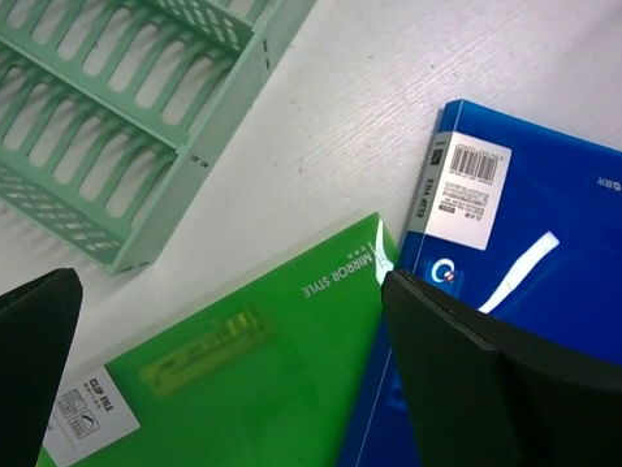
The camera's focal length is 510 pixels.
Q: In the approach direction, what's the distance between the fingertips and the green folder? A rough figure will do.
A: 5 cm.
